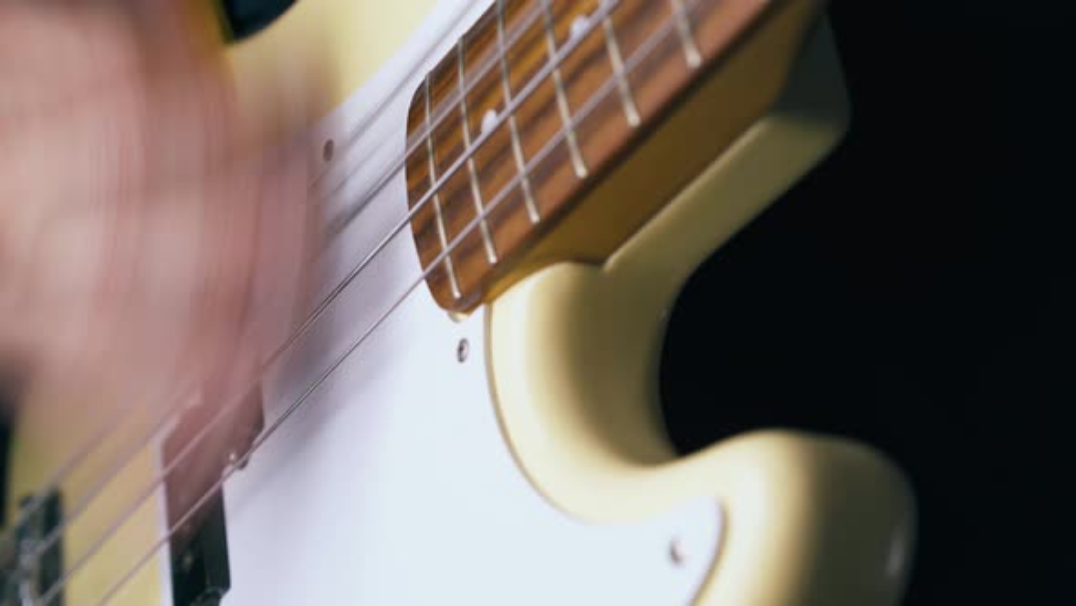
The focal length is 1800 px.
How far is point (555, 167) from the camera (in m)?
0.445
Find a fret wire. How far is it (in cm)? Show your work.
Position in the image: (471, 156)
Endpoints: (460, 39), (489, 263)
Size in the image = sqrt((489 - 460)^2 + (263 - 39)^2) = 226 px
Real size: about 5.8 cm
Distance = focal length * real size / size in the image = 1800 * 5.8 / 226 = 46.2 cm
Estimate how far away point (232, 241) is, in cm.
53.7
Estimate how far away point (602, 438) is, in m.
0.446
